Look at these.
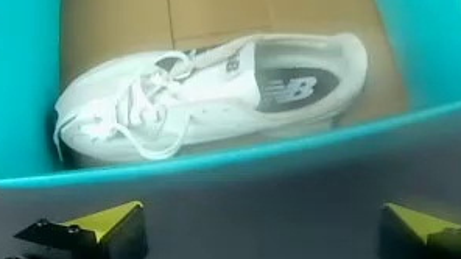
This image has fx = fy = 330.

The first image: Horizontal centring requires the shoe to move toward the right.
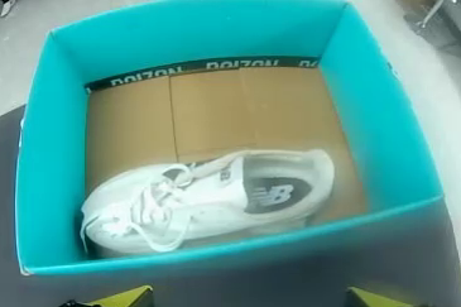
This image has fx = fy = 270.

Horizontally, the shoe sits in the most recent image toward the left.
